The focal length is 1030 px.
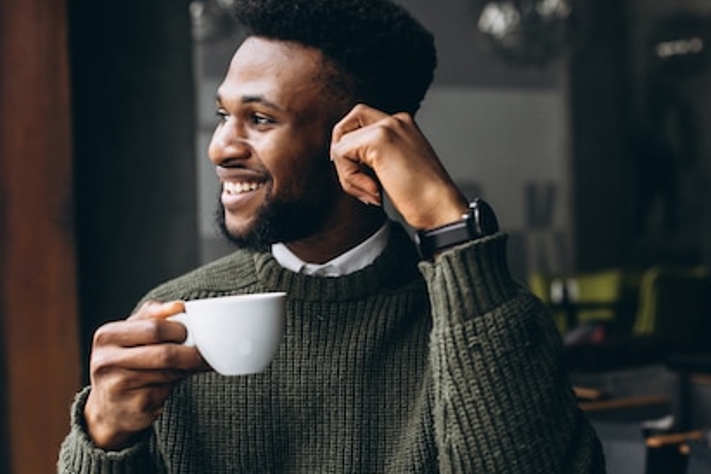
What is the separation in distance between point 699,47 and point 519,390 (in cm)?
591

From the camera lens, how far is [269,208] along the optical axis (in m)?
1.27

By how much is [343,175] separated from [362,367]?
0.23 metres

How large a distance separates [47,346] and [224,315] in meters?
1.17

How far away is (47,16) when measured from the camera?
1.98 m

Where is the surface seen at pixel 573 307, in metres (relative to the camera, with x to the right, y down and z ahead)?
(1.35, 0.43, 6.34)

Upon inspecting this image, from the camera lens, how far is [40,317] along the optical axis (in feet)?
6.44

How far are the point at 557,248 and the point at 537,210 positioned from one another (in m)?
0.35

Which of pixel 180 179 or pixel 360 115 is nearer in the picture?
pixel 360 115

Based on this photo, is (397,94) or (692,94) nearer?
(397,94)

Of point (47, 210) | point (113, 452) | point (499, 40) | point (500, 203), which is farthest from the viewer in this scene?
point (500, 203)

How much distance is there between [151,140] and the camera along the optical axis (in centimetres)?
221

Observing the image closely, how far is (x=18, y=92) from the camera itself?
1.95 m

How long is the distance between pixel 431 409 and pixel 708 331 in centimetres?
478

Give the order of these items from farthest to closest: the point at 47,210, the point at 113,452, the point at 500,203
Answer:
the point at 500,203 > the point at 47,210 > the point at 113,452

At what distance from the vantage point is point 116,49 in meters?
2.17

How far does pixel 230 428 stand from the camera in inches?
47.9

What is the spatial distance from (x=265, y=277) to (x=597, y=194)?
7.39 m

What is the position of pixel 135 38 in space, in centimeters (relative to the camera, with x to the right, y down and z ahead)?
(-46, -41, 220)

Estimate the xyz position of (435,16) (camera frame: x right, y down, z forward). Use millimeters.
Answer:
(620, -1710, 8081)

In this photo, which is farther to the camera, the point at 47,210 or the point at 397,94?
the point at 47,210

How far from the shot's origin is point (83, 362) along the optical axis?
201 cm

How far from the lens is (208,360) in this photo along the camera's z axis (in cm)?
92
